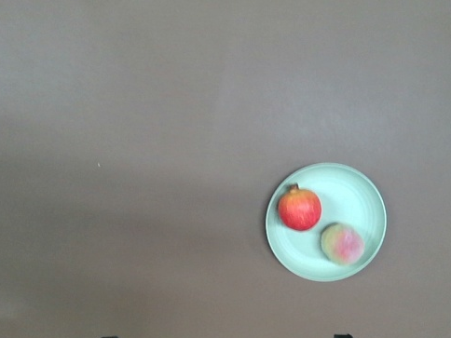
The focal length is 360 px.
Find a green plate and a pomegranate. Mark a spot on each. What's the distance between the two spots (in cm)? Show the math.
Green plate: at (356, 185), depth ≈ 67.5 cm
Pomegranate: at (299, 209), depth ≈ 61.9 cm
Offset across the image ≈ 12.3 cm
Depth offset = 67.5 − 61.9 = 5.6 cm
Straight-line distance = √(offset across the image² + depth offset²) = √(12.3² + 5.6²) = 13.5 cm
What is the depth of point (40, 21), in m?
0.651
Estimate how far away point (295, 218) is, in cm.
62.4
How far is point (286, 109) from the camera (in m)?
0.660
